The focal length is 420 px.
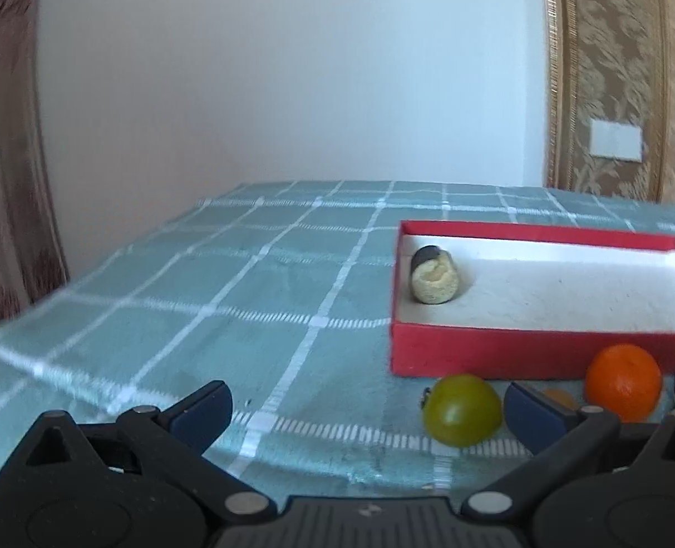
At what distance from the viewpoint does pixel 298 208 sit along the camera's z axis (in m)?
0.570

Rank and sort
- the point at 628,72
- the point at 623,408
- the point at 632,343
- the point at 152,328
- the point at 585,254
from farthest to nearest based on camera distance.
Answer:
1. the point at 628,72
2. the point at 585,254
3. the point at 152,328
4. the point at 632,343
5. the point at 623,408

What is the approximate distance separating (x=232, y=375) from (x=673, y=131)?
127.4 centimetres

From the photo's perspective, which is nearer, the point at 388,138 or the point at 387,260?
the point at 387,260

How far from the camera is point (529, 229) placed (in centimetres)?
35.6

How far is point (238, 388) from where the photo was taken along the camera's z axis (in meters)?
0.221

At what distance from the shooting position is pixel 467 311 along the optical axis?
280mm

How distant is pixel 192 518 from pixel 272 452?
5.10 inches

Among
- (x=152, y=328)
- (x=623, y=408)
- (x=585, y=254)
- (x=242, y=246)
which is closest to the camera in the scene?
(x=623, y=408)

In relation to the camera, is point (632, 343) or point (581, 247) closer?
point (632, 343)

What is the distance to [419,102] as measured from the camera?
0.859 metres

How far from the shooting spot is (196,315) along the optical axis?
11.78 inches

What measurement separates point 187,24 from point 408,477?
3.142ft

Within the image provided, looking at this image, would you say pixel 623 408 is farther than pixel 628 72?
No

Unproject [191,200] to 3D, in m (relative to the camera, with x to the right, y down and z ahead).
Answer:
(-0.341, -0.170, 0.915)

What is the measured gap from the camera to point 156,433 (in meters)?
0.082

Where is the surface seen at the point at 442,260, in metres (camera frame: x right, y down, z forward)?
(0.074, -0.010, 0.288)

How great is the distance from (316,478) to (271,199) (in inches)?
20.27

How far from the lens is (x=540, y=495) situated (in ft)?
0.193

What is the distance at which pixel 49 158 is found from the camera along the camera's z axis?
834mm

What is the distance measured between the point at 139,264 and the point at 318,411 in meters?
0.295

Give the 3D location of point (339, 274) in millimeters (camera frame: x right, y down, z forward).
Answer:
(2, 0, 358)

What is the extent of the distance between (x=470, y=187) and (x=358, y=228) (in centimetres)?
30.2
